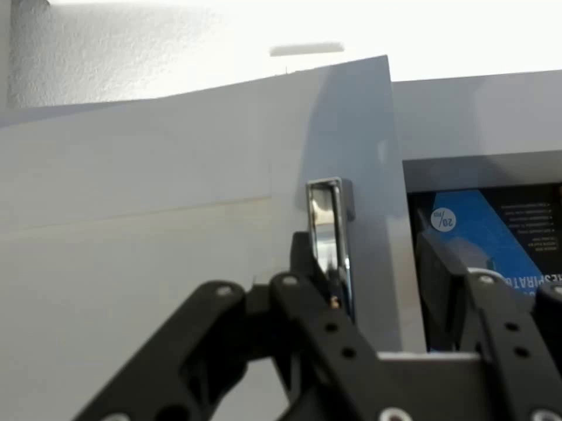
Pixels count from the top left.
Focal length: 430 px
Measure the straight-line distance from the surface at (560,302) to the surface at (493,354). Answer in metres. 0.040 meters
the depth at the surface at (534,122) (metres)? 0.291 meters
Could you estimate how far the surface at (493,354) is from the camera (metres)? 0.088 meters
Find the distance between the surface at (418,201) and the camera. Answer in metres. 0.383 meters
